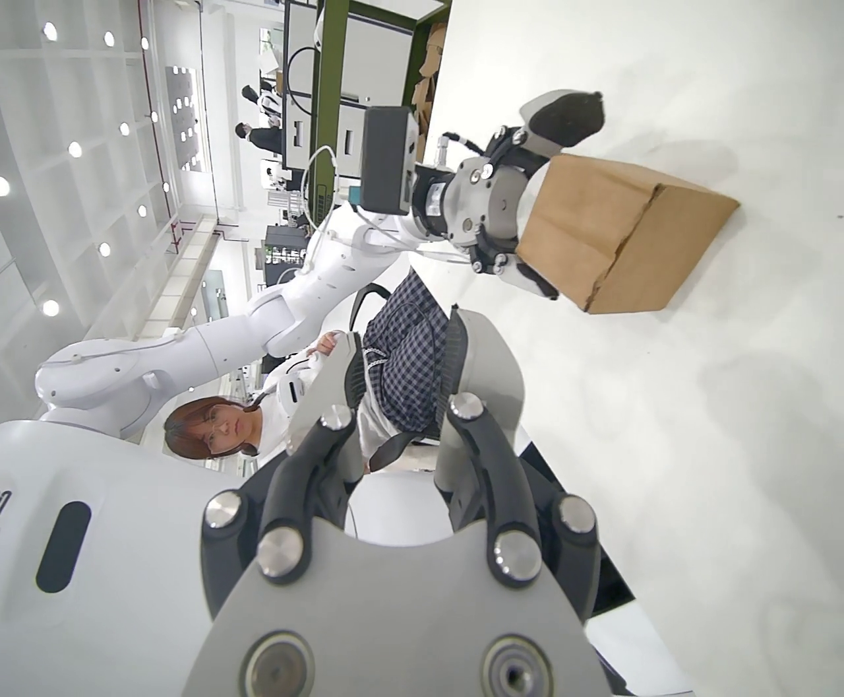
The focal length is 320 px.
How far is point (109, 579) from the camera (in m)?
0.223
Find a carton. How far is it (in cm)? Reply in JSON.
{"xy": [616, 235], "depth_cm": 16.3}
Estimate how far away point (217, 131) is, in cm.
540.7
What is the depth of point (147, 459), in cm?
31.7
